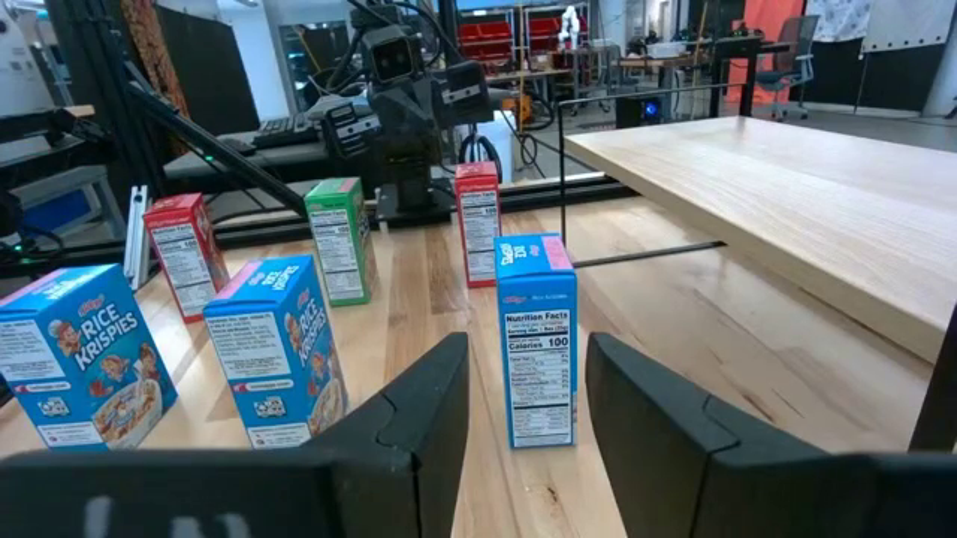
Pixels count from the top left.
| true width of the green box at <334, 201> | 5.7 cm |
| the green box at <334, 201> maximum length | 13.3 cm |
